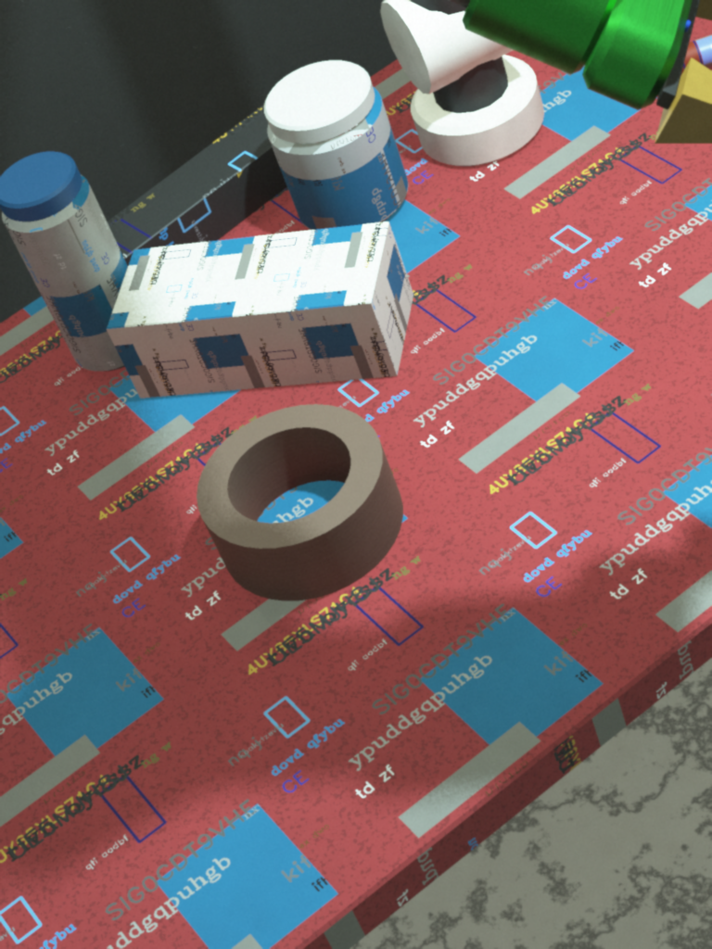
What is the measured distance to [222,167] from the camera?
1.410 meters

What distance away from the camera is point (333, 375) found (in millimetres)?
1274

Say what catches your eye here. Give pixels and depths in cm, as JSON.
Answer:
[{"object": "jar", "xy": [335, 146], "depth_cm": 131.9}]

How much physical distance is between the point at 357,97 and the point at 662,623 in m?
0.445

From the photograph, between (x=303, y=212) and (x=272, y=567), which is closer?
(x=272, y=567)

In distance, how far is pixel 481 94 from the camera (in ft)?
4.495

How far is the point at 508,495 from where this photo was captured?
1.169 m

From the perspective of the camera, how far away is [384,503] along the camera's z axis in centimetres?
115.0

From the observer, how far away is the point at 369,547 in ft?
3.765

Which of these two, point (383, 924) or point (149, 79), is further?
point (383, 924)

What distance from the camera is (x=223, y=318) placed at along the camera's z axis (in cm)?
125.1

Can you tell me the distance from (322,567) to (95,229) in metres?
0.293

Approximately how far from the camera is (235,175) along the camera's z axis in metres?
1.401

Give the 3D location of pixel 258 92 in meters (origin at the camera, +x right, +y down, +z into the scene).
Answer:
(-0.090, -0.351, 1.812)

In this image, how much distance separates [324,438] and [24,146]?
63.4cm

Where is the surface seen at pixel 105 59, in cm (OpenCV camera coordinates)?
(-21.6, -35.8, 170.3)

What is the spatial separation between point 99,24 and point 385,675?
80.0 centimetres

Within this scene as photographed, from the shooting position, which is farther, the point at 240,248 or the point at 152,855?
the point at 240,248
